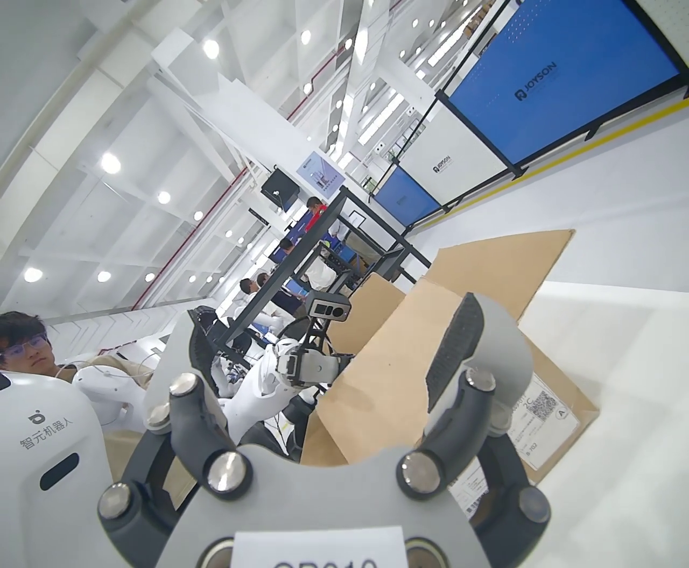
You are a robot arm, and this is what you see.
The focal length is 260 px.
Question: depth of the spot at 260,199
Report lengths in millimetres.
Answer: 5428 millimetres

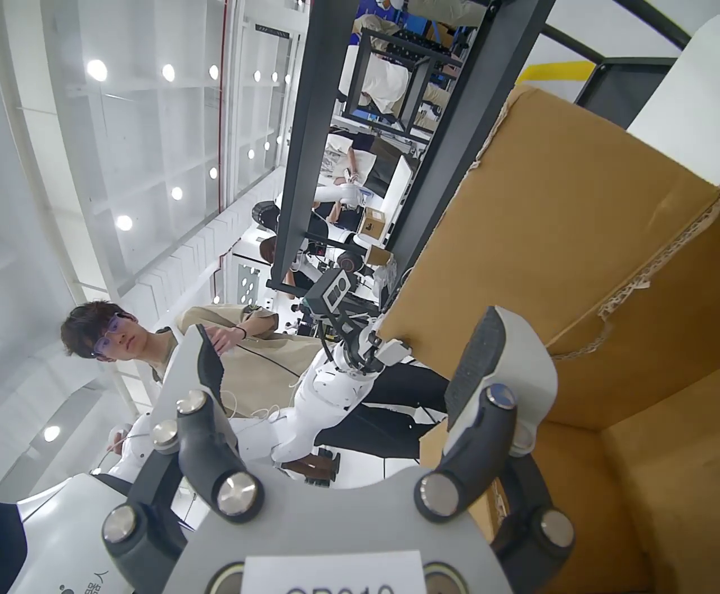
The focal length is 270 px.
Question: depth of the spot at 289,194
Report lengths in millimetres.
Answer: 567 millimetres

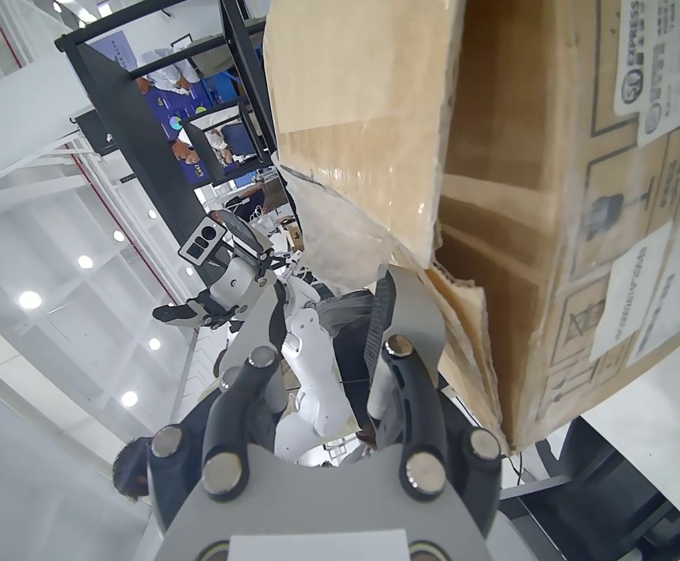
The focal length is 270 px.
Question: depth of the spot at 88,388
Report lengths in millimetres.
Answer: 3147 millimetres

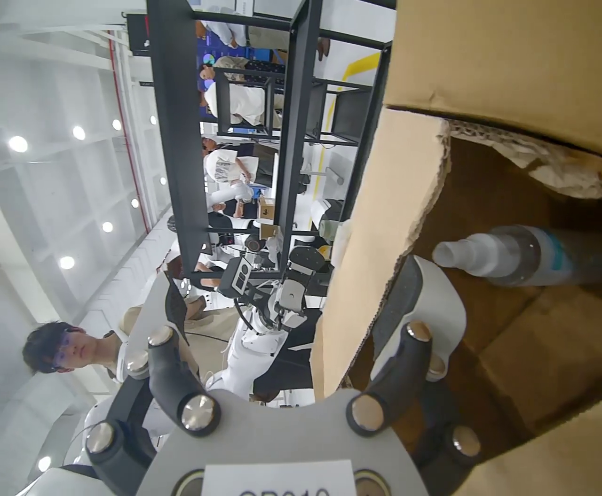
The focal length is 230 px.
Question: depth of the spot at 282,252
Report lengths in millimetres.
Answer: 745 millimetres

